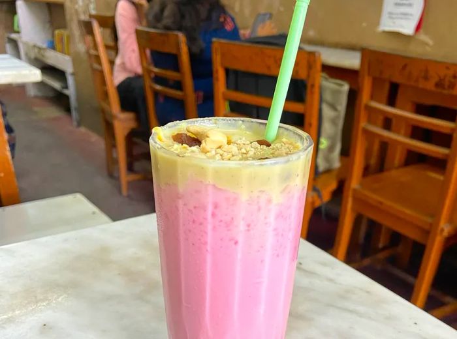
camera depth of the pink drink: 37.0 centimetres.
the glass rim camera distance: 35.5 centimetres.
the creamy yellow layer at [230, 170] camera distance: 35.6 centimetres.
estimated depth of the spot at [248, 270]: 37.8 centimetres.
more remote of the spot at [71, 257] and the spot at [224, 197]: The spot at [71, 257].
